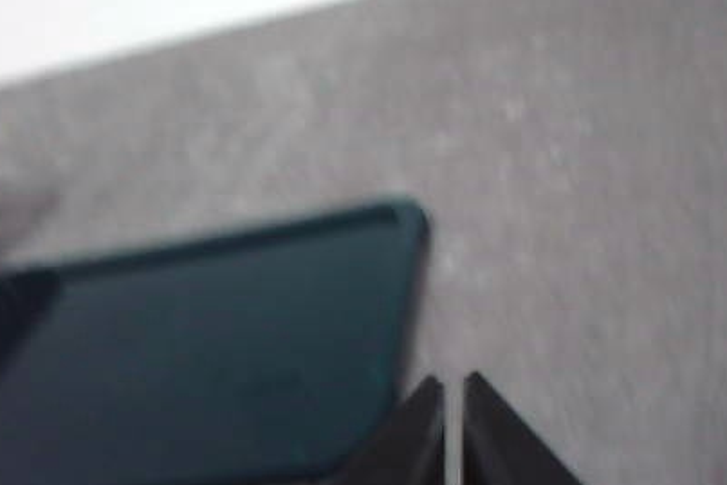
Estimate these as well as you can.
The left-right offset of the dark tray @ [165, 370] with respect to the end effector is 12.4 centimetres left.
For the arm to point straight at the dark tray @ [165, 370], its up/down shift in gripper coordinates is 12.2 centimetres down.
